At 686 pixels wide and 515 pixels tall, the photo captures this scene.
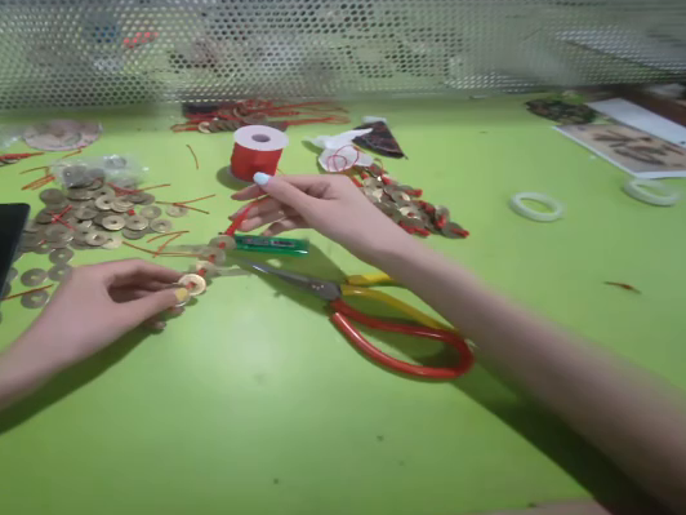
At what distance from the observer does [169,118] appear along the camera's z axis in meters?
0.500

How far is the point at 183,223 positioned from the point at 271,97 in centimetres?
35.3

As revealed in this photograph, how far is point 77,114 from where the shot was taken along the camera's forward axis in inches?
18.00

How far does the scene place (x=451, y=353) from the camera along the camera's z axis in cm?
39.8

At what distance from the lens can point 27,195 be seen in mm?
347

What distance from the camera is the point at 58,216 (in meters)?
0.342

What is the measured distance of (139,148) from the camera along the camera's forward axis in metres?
0.445

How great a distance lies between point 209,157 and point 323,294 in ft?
0.852

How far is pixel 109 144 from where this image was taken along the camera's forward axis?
1.430 feet

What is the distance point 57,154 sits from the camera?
396 millimetres

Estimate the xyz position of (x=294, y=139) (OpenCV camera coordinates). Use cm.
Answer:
(-5.7, -21.1, 54.6)

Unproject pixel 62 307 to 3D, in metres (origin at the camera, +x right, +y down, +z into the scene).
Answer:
(-0.175, 0.048, 0.233)

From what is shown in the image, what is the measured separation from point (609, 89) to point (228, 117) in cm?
67.8

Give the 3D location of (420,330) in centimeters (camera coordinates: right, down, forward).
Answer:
(5.3, 7.3, 39.1)

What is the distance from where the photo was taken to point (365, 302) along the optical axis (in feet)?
1.266

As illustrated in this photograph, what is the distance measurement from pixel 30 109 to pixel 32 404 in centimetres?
50.9
